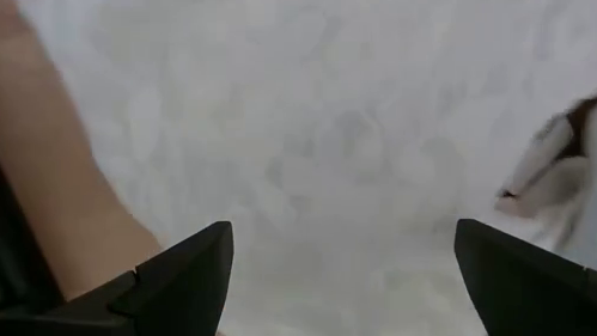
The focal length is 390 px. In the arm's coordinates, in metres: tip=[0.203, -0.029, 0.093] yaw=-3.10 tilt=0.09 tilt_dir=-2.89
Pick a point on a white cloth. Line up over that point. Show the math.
White cloth: at (317, 87)
Spot straight below the gripper: (307, 137)
Offset right in the image: about 0.006 m
Offset up in the image: about 0.026 m
Image right, in the arm's axes = (cos(yaw), sin(yaw)) = (cos(-3.10), sin(-3.10)) = (-0.999, -0.042)
Image up, in the arm's axes = (-sin(yaw), cos(yaw)) = (0.042, -0.999)
Move = offset right * image right + offset up * image up = 0.006 * (-0.999, -0.042) + 0.026 * (0.042, -0.999) = (-0.005, -0.026) m
Goal = tip + move = (0.203, -0.029) + (-0.005, -0.026) = (0.198, -0.055) m
Length of the move = sqrt((-0.005)^2 + (-0.026)^2) = 0.026 m
Lined up already (within 0.02 m)? 0.026 >= 0.02, so no
